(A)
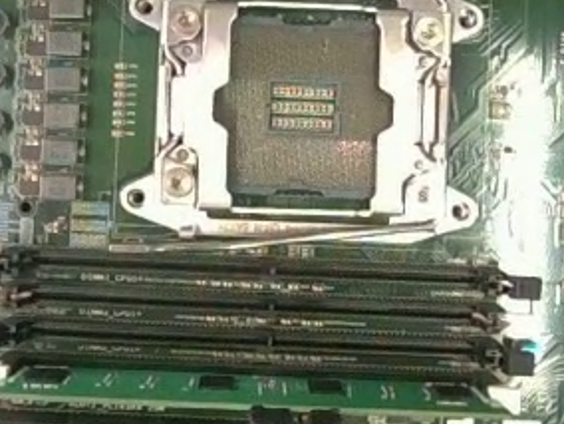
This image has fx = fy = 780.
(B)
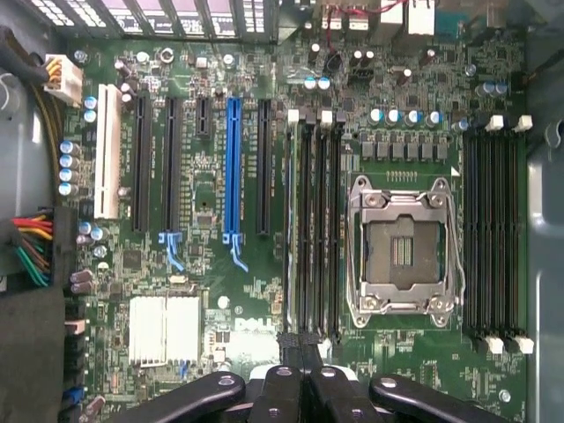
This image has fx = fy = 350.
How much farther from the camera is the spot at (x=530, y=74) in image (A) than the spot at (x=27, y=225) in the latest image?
1.5 inches
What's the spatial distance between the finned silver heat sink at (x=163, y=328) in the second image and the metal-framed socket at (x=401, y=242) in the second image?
6.6 inches
